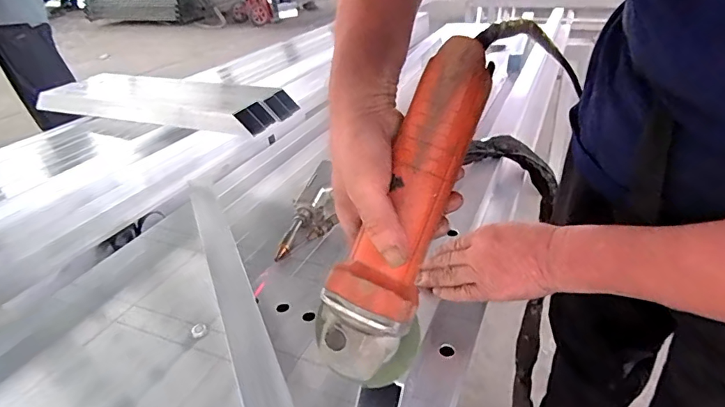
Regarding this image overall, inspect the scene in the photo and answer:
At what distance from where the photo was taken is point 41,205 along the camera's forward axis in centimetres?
68.9

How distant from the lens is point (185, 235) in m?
0.713

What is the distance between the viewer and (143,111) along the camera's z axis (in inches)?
35.53

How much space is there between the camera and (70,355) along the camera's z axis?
19.97 inches

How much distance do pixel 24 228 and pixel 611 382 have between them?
3.077 ft

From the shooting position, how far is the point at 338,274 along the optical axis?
34.3 centimetres

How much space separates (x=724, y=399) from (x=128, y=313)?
0.634m

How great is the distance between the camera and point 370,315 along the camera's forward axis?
0.331m

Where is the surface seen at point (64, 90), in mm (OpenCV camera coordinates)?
(-640, -242, 982)

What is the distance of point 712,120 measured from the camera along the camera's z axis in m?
0.293

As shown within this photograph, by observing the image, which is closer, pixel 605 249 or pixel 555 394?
pixel 605 249

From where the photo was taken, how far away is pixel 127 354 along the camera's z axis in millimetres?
509

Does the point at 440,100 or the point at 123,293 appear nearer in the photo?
the point at 440,100

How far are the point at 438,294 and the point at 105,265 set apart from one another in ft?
1.556

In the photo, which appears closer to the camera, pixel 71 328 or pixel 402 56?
pixel 402 56

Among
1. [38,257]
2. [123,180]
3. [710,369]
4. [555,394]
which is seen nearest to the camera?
[710,369]

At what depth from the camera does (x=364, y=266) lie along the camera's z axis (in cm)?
34.4

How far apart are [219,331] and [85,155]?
1.543ft

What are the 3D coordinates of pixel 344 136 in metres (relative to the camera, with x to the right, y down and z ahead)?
(-0.014, -0.050, 0.341)

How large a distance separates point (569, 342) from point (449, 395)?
0.437m

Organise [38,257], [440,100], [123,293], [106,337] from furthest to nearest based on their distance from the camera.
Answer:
[38,257] → [123,293] → [106,337] → [440,100]

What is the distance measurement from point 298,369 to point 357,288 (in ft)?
0.633

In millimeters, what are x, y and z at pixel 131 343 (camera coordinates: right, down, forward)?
(-264, 160, 522)
